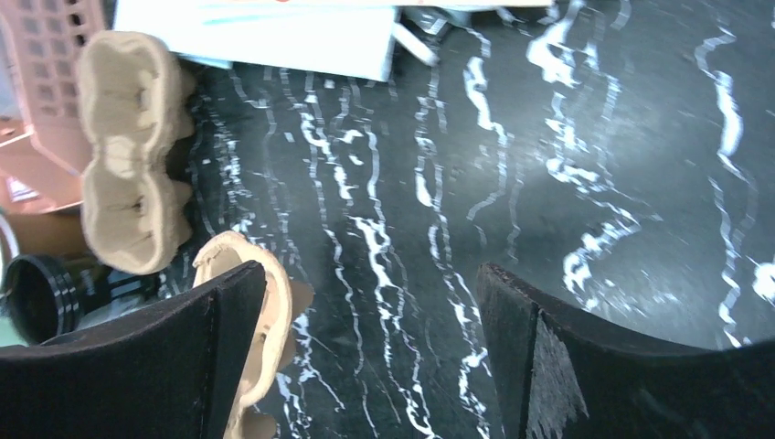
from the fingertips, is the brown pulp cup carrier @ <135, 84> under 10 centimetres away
No
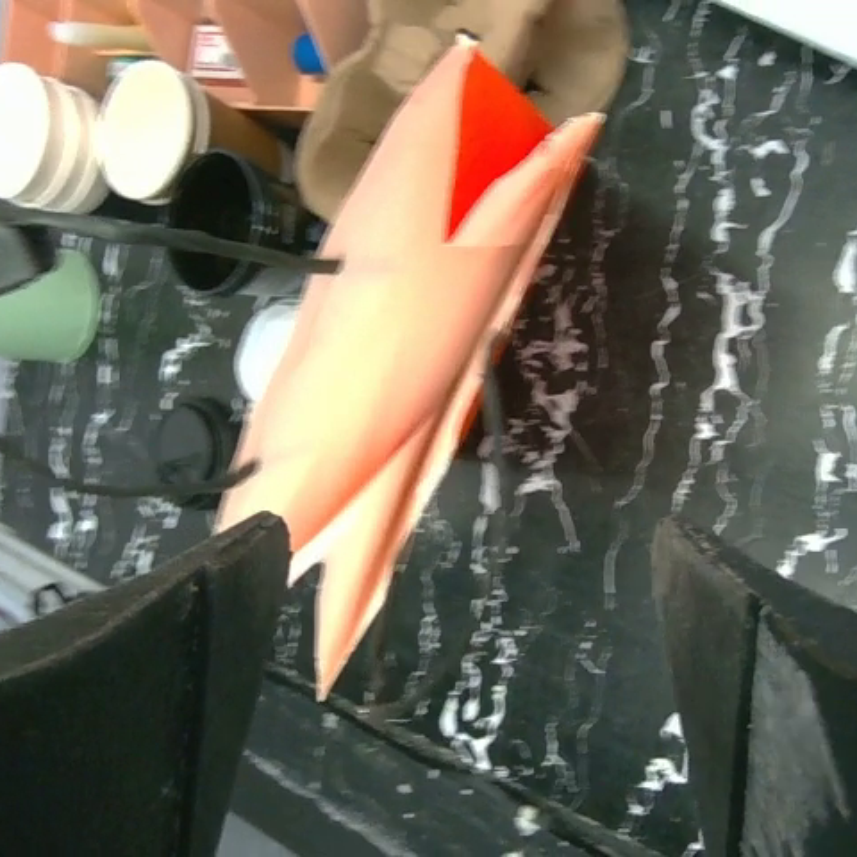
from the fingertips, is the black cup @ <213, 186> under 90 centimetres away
Yes
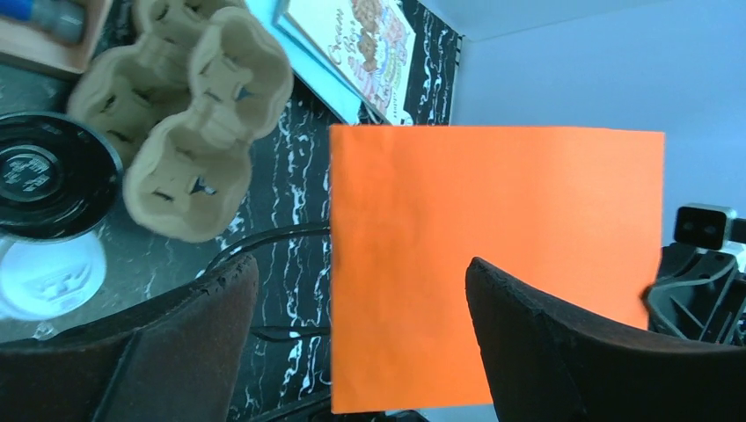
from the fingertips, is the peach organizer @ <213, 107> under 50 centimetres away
Yes
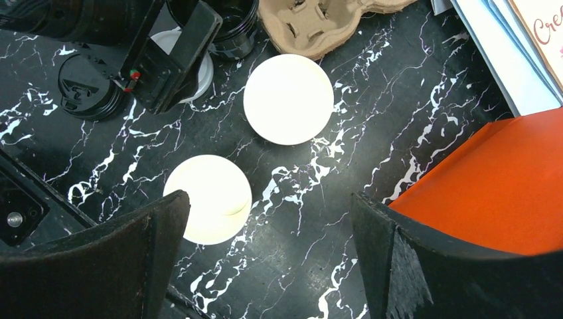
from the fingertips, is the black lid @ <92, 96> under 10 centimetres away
No
